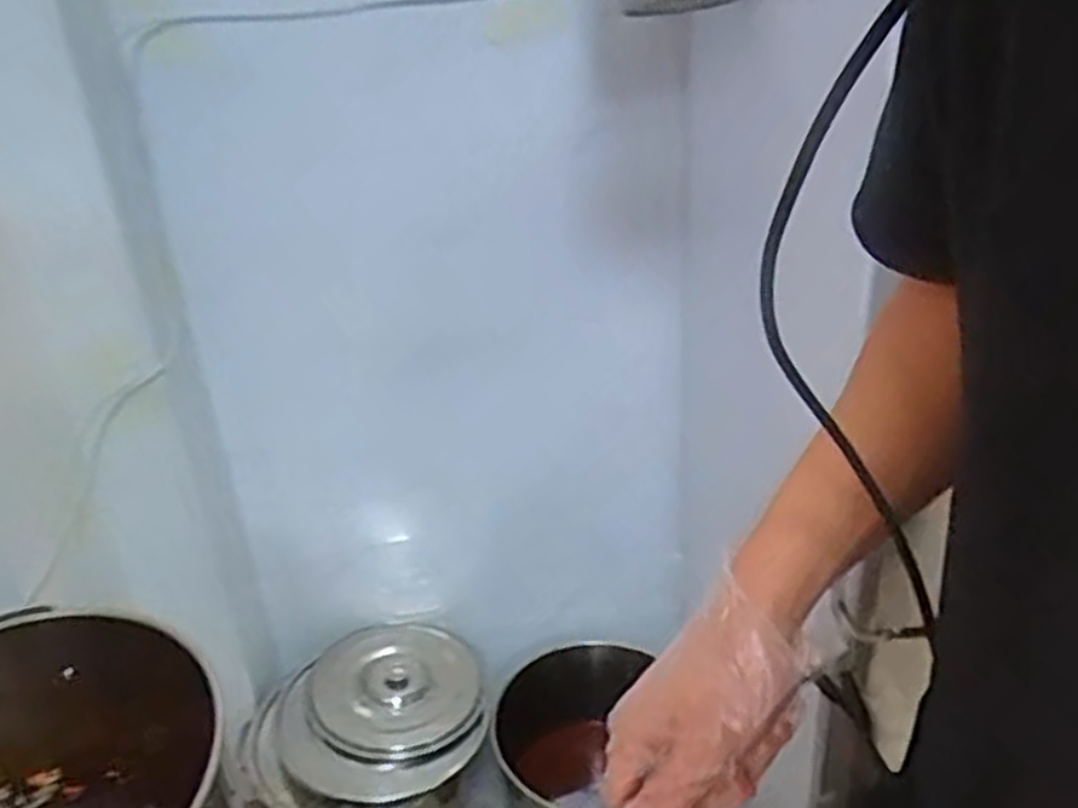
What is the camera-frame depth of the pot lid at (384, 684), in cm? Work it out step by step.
Opposite edges: (307, 692), (484, 692)
Physical size across the view ≈ 29.6 cm
Size in the image = 484 - 307 = 177 px
Focal length ≈ 900 px
Distance = focal length × physical size / size in the image = 900 × 29.6 / 177 = 150.5 cm
